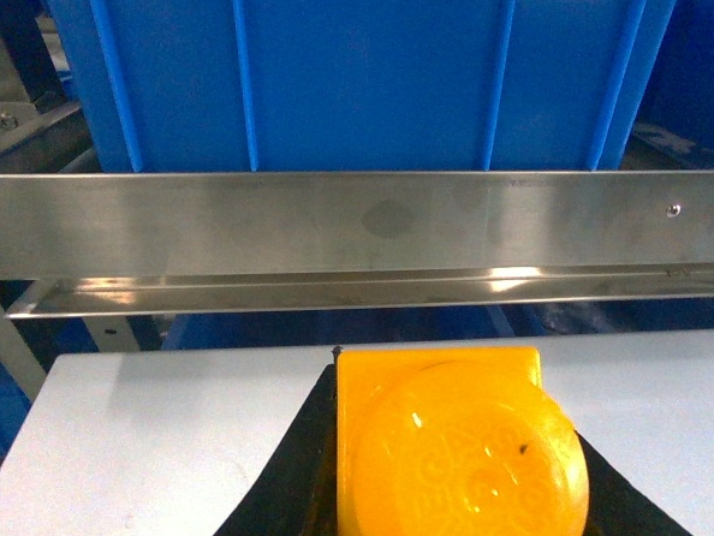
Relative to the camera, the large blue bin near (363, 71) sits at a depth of 26 cm.
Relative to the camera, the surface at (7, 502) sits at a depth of 32 cm.
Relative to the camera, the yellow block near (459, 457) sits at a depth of 6 cm.
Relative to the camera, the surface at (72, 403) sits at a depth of 38 cm.
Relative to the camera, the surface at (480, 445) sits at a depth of 6 cm.
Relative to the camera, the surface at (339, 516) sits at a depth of 7 cm.
